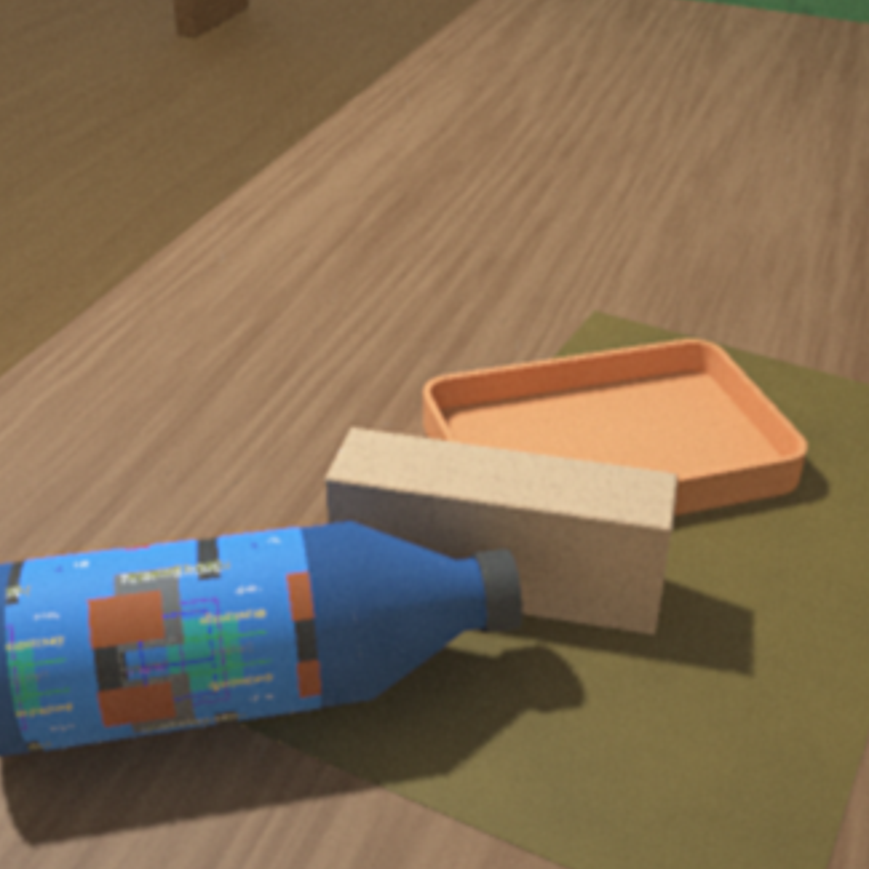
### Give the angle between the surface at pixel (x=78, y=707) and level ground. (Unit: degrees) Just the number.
83

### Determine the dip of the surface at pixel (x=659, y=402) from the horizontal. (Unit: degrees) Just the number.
0

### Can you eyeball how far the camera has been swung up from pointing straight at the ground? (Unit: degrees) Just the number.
55

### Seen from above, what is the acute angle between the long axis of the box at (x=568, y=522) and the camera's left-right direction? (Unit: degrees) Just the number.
13

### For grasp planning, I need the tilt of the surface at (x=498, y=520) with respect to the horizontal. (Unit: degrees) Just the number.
90

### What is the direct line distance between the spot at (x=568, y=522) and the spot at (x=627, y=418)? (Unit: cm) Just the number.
15

